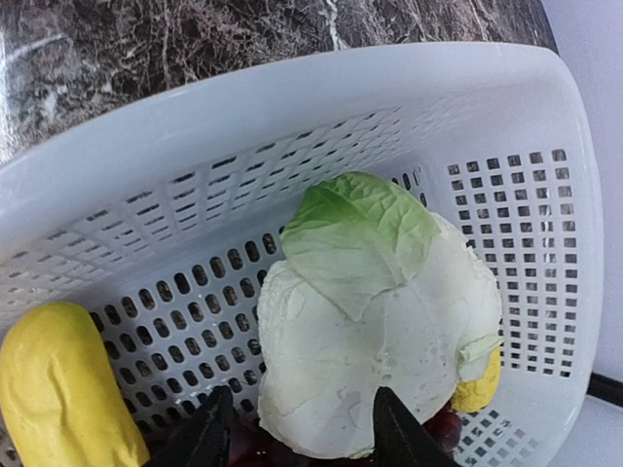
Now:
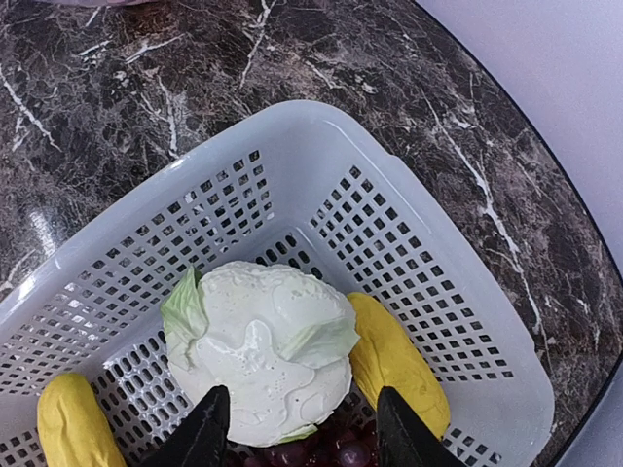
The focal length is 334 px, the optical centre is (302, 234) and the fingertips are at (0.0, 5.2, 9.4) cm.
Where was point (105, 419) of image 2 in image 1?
[114, 377]
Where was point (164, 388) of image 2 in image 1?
[217, 335]
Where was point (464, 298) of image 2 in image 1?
[579, 303]
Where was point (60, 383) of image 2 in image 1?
[52, 328]
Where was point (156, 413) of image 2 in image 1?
[194, 369]
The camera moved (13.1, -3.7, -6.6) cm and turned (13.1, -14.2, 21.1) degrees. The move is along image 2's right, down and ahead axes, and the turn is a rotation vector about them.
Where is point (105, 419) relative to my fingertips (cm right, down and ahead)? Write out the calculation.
Match in image 1: (114, 377)
Lens distortion: too large to triangulate
Depth: about 18.8 cm
Right of the camera: about -14.4 cm
Down from the camera: about 13.6 cm
Offset = (right, down, depth) - fingertips = (-14.4, 13.6, 18.8) - (0.0, 5.2, 9.4) = (-14.4, 8.4, 9.4) cm
Between the fingers? no
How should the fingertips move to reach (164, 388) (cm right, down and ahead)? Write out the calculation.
Match in image 1: (217, 335)
Lens distortion: too large to triangulate
Depth: about 21.7 cm
Right of the camera: about -10.3 cm
Down from the camera: about 11.6 cm
Offset = (right, down, depth) - fingertips = (-10.3, 11.6, 21.7) - (0.0, 5.2, 9.4) = (-10.3, 6.4, 12.3) cm
Between the fingers? no
